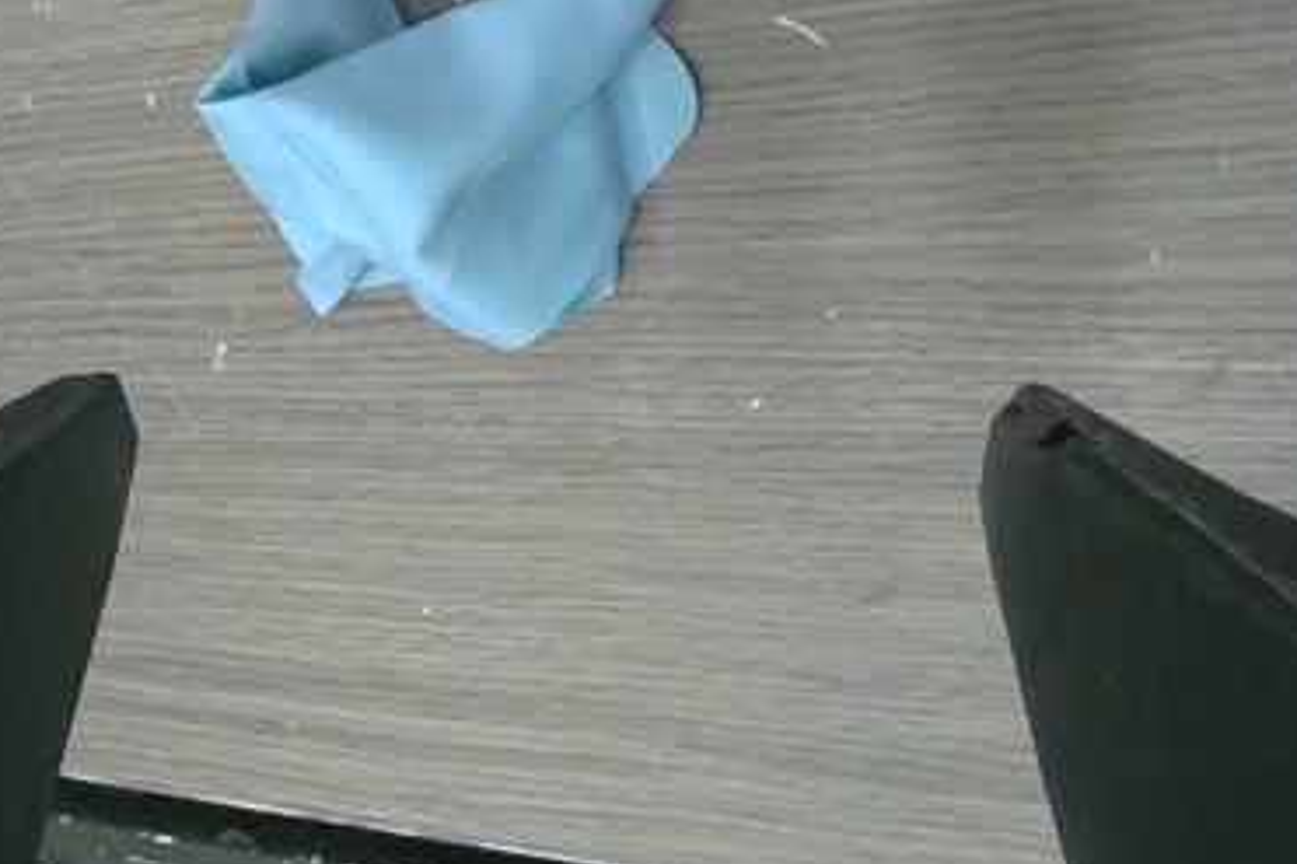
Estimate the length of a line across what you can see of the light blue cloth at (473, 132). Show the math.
Real size ≈ 7.8 cm
Opposite edges: (229, 59), (647, 184)
Apparent size = √((647 − 229)² + (184 − 59)²) = 436 px
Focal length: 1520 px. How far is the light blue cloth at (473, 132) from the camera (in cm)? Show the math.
Distance from the camera = focal length × real size / apparent size = 1520 × 7.8 / 436 = 27.2 cm
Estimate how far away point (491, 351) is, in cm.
30.5
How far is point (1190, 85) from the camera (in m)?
0.240
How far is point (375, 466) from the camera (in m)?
0.324
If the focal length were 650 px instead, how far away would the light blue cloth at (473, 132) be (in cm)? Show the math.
Distance from the camera = focal length × real size / apparent size = 650 × 7.8 / 436 = 11.6 cm
